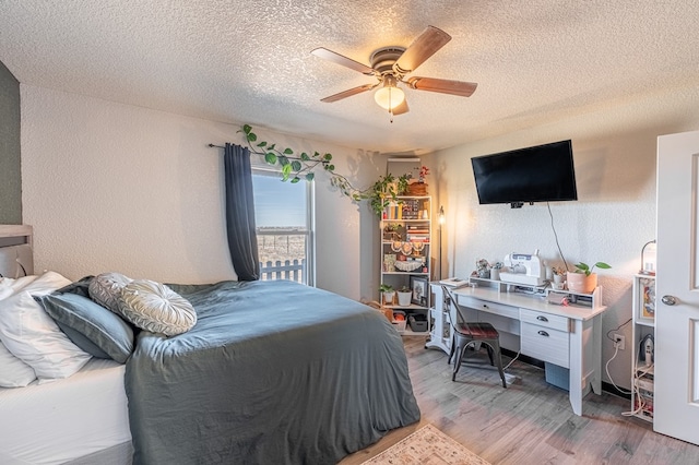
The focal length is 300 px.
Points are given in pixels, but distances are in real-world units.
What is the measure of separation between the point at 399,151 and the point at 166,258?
2993 millimetres

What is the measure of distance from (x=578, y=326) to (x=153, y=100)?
3722mm

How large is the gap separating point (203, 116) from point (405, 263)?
2.74 m

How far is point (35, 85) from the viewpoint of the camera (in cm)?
216

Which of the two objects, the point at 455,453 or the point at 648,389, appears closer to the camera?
the point at 455,453

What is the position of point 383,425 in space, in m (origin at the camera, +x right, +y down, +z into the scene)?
(0.22, 1.22, 1.90)

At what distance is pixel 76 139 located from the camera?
2.33 m

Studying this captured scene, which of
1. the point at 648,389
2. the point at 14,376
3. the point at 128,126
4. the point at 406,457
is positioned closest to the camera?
the point at 14,376

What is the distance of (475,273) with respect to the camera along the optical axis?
323 cm

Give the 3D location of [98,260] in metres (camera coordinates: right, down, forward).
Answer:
(-2.02, 0.22, 2.42)

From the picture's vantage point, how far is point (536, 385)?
2.58 m

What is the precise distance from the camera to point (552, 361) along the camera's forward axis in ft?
7.72

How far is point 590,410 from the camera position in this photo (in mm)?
2236

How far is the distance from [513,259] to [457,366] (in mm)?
1163

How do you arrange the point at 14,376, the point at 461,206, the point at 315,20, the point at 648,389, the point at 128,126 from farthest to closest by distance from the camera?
the point at 461,206 → the point at 128,126 → the point at 648,389 → the point at 315,20 → the point at 14,376

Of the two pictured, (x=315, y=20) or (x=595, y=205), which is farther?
(x=595, y=205)

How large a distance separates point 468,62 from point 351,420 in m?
2.26

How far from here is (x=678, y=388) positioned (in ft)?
6.23

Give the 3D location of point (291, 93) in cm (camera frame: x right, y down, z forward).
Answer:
(-44, -105, 226)

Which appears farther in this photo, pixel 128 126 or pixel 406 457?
pixel 128 126

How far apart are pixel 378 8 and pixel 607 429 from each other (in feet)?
9.58

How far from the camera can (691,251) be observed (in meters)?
1.86

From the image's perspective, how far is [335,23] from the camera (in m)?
1.47
